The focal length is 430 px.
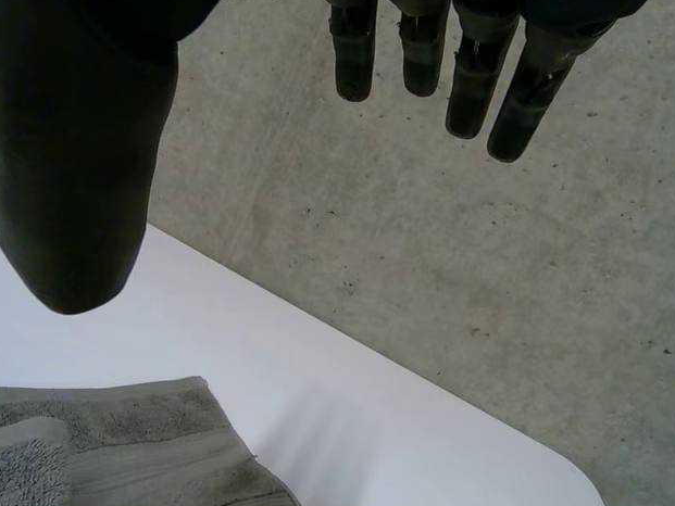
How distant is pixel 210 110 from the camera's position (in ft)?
2.295

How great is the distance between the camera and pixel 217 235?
73.3 cm

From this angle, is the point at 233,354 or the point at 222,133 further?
the point at 222,133

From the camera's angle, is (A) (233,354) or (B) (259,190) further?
(B) (259,190)

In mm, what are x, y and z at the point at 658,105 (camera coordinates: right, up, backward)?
(410, 188, -541)

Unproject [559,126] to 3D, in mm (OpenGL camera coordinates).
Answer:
(299, 171, -573)

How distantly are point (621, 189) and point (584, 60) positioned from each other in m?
0.177

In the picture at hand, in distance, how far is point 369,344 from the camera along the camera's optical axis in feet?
2.269

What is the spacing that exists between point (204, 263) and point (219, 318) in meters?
0.149

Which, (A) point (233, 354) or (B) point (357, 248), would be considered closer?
(A) point (233, 354)

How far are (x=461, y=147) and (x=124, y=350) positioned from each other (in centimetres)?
50.8

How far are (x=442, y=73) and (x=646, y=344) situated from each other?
0.471 meters

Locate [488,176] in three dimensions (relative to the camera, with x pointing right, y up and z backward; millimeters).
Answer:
(214, 109, -606)

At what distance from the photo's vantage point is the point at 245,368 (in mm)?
535

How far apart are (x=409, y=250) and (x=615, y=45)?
378mm

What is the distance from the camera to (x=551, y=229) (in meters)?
0.596

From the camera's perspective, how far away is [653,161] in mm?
551

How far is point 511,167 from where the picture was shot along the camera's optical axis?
59.7 centimetres

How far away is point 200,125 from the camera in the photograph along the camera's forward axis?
2.325 feet

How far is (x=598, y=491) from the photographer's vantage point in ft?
2.083

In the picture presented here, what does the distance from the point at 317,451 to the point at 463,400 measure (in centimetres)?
28.4
